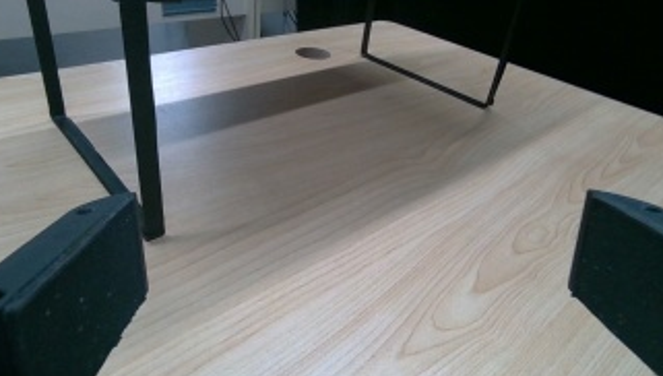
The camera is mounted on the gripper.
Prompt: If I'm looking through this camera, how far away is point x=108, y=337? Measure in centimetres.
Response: Roughly 7.6 centimetres.

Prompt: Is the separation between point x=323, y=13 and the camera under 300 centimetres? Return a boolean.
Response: true

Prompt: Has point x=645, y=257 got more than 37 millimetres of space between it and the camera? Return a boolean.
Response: true

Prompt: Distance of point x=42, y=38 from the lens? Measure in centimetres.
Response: Close to 39.4 centimetres.

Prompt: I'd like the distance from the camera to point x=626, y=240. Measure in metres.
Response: Looks like 0.085 metres.

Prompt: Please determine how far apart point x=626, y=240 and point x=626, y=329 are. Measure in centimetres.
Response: About 1.7 centimetres.

